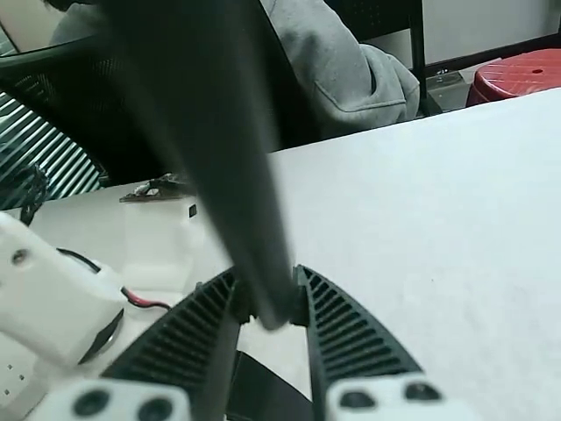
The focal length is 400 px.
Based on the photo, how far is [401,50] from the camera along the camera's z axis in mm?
1230

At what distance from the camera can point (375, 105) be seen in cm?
56.0

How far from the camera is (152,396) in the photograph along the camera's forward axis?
7.3cm

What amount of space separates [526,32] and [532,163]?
1419mm

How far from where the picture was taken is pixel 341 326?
97 mm

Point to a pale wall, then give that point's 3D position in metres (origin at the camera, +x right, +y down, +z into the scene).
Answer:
[491,22], at (0.750, -0.637, 1.388)

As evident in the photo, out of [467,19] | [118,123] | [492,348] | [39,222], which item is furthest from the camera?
[467,19]

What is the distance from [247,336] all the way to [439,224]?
0.171 metres

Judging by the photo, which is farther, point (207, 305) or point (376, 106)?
point (376, 106)

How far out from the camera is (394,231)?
322mm

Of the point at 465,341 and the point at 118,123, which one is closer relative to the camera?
the point at 465,341

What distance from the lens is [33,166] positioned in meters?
0.775

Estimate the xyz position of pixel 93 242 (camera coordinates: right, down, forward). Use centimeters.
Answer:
(-19.9, 4.0, 43.7)

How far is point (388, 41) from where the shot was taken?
1208 millimetres

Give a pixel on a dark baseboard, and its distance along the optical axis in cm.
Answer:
[500, 52], 144.9 cm

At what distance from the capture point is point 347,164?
412mm

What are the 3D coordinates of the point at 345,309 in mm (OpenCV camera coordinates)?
(18, 27, 104)

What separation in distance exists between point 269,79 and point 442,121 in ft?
0.755

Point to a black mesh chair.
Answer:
(381, 18)

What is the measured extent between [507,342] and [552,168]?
171 mm
